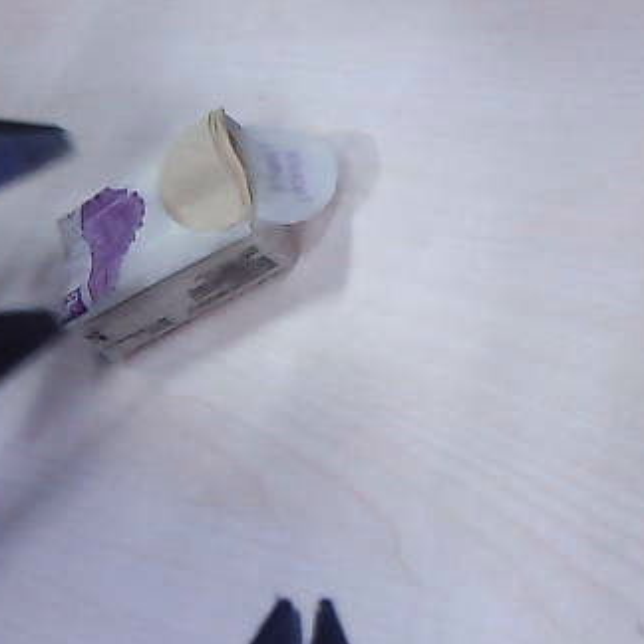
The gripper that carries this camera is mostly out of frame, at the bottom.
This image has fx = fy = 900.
Q1. Is the packet at [177, 251] right of the gripper or left of it?
A1. Left

Q2. What's the depth of the packet at [177, 251] in this frame?
A2. 11.1 in

